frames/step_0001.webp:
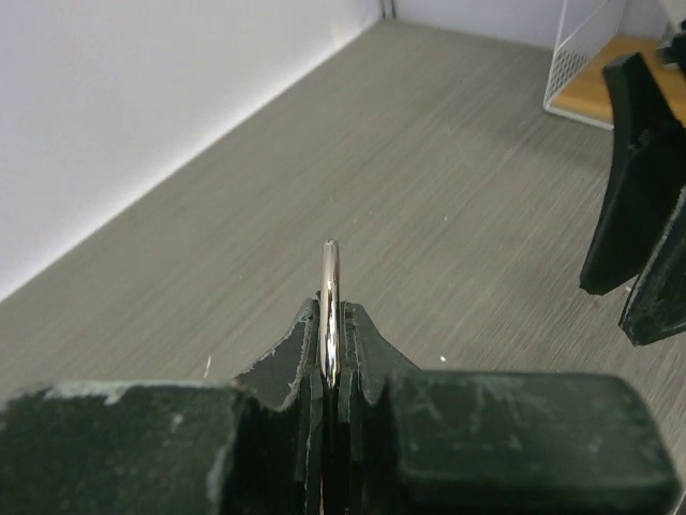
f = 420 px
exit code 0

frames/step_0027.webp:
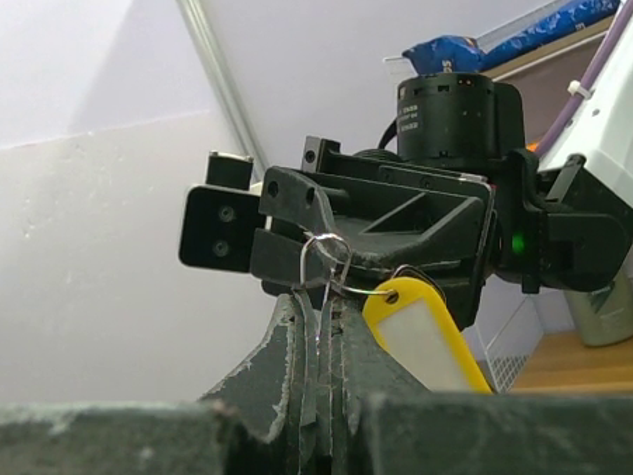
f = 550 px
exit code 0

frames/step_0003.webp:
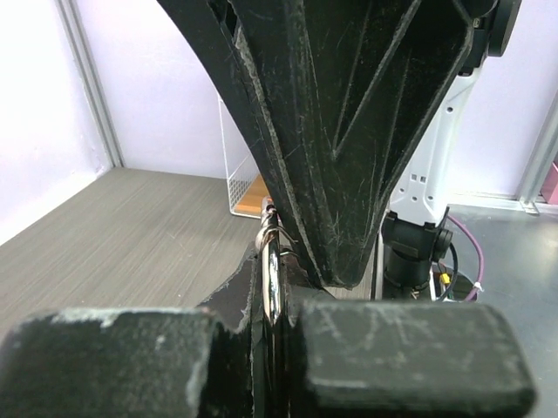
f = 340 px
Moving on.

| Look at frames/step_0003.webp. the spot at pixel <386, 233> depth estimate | 475 mm |
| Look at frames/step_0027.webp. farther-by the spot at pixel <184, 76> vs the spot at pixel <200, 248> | 748 mm |
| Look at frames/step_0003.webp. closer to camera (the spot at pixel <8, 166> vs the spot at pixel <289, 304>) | The spot at pixel <289, 304> |
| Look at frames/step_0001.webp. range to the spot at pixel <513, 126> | 558 mm |
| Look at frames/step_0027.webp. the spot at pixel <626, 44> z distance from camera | 343 mm |
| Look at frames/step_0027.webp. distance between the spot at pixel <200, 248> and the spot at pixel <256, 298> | 763 mm |
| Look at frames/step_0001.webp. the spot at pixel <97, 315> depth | 518 mm |
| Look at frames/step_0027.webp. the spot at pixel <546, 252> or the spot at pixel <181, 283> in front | The spot at pixel <546, 252> |
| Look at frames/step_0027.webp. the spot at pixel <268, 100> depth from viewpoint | 1037 mm |
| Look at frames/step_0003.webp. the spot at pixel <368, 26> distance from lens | 79 mm |
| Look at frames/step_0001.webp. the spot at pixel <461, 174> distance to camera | 525 mm |
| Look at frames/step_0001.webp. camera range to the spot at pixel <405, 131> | 602 mm |
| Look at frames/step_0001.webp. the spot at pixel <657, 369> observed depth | 341 mm |
